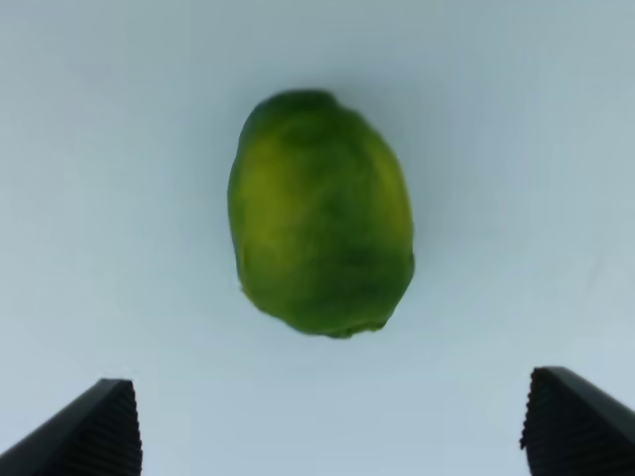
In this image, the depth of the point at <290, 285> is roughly 16 cm.
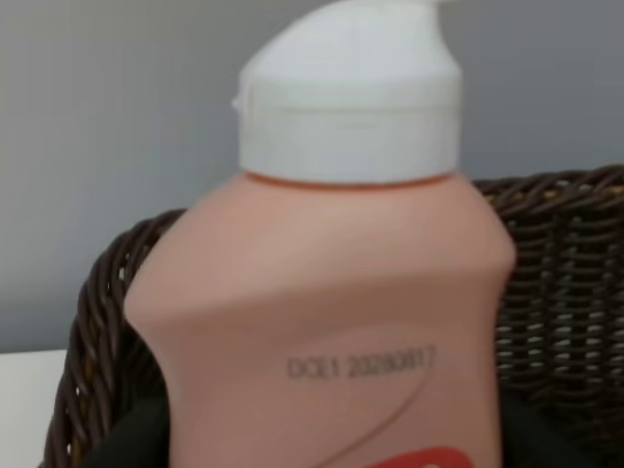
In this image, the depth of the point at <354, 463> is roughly 9 cm.
